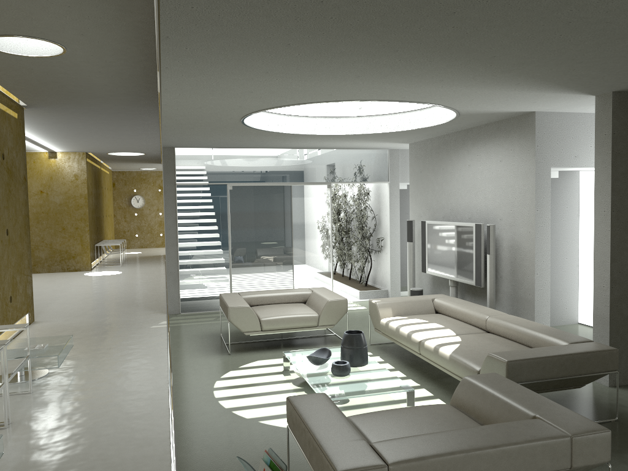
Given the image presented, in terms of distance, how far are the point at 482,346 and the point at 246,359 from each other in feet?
8.69

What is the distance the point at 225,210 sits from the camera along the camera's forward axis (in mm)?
8999

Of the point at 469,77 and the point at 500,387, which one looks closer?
the point at 500,387

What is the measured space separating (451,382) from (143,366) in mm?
3283

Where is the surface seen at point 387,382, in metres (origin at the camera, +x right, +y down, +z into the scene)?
(0.63, 1.27, 4.67)

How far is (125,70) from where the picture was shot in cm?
619

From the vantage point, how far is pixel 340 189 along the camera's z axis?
12.4 m

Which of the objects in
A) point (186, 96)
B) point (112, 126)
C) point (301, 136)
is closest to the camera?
point (186, 96)

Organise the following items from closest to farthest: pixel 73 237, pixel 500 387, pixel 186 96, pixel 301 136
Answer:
pixel 500 387 < pixel 186 96 < pixel 301 136 < pixel 73 237

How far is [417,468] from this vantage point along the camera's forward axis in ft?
8.10

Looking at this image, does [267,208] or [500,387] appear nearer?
[500,387]

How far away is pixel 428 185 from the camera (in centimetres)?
831

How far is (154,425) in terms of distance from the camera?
4361 mm

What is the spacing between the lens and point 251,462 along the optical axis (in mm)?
3704

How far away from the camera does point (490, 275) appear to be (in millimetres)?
6225

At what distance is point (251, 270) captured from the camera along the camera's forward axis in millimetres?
9123

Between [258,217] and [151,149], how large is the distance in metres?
6.83

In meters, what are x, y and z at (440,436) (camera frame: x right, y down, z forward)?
(0.63, 1.00, 2.69)

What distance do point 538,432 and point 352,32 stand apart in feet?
7.65

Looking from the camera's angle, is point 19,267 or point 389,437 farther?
point 19,267

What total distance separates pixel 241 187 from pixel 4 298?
12.4 feet

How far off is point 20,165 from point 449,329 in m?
6.53

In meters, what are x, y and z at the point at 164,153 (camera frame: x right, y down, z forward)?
(-2.40, -1.32, 8.69)
